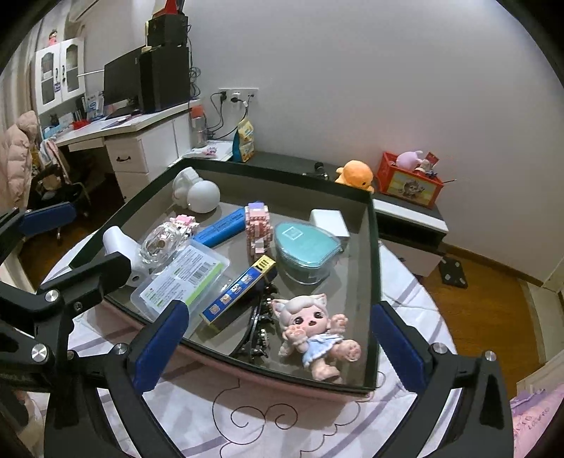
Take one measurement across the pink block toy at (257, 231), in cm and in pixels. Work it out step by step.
Real size ≈ 2.5 cm
Endpoints: (246, 232), (271, 230)
Size in the image = √((271 - 246)² + (232 - 230)²) = 25 px
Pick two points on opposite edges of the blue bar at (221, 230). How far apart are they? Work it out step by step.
Real size ≈ 2.7 cm
Endpoints: (216, 221), (227, 240)
Size in the image = √((227 - 216)² + (240 - 221)²) = 22 px
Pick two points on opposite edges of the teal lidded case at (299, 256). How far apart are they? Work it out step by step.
Real size ≈ 6.4 cm
Endpoints: (290, 279), (314, 225)
Size in the image = √((314 - 290)² + (279 - 225)²) = 59 px
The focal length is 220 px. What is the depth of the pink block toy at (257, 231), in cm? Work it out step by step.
Depth = focal length × real size / size in the image = 220 × 2.5 / 25 = 22.0 cm
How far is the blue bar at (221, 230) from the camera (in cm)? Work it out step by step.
Depth = focal length × real size / size in the image = 220 × 2.7 / 22 = 27.0 cm
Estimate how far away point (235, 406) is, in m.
0.132
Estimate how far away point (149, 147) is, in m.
0.839
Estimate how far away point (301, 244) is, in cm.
21.2
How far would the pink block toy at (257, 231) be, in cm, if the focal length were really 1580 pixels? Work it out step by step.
Depth = focal length × real size / size in the image = 1580 × 2.5 / 25 = 158.0 cm
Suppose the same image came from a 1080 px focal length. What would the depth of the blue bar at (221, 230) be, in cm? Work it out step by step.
Depth = focal length × real size / size in the image = 1080 × 2.7 / 22 = 132.5 cm
